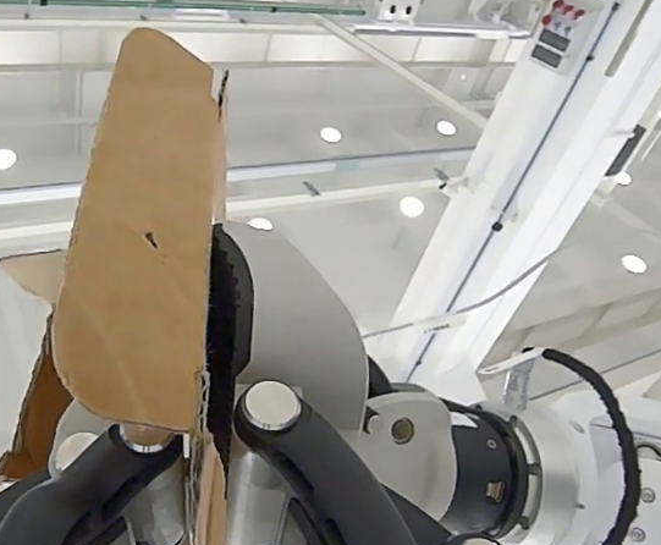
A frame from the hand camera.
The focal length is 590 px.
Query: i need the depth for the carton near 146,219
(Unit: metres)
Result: 0.091 m, roughly.
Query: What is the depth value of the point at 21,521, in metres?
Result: Maybe 0.070 m.
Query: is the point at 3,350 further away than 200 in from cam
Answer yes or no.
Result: no
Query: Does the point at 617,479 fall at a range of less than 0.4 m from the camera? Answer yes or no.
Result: yes
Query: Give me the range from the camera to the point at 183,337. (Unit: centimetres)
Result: Close to 8.8 cm.
